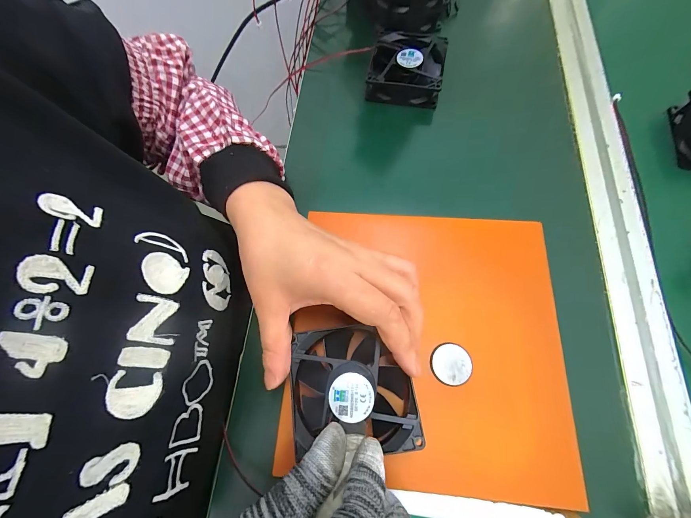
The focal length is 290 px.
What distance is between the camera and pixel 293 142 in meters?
0.631

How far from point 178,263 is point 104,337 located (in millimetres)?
55

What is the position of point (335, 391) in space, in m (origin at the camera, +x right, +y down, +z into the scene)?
(-0.007, 0.083, 0.185)

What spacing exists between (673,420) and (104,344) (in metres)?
0.375

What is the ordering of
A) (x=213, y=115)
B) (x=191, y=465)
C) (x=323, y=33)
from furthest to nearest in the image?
(x=323, y=33) → (x=213, y=115) → (x=191, y=465)

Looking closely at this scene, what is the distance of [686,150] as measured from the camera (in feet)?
0.932

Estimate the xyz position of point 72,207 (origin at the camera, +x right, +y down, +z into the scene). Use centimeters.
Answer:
(-14.2, -2.7, 15.2)

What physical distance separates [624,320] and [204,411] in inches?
13.01

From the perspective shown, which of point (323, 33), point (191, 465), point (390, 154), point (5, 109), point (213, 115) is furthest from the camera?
point (390, 154)

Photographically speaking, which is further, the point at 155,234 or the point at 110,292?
the point at 155,234

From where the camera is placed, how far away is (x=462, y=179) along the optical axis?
0.603 meters

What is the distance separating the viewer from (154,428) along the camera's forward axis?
15.9 centimetres

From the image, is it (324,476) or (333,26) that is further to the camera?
(333,26)

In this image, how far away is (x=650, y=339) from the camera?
0.764ft

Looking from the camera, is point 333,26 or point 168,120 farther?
point 333,26

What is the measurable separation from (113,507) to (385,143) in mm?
571

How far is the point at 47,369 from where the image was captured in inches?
5.41

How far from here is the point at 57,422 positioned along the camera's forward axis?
0.438 ft

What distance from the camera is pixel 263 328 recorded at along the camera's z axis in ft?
0.641

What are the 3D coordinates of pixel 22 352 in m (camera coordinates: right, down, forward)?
(-0.146, 0.042, 0.132)

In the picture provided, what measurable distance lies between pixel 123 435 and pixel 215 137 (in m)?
0.214

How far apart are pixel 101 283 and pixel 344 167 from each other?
1.823ft

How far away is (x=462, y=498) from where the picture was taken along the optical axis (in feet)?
0.628
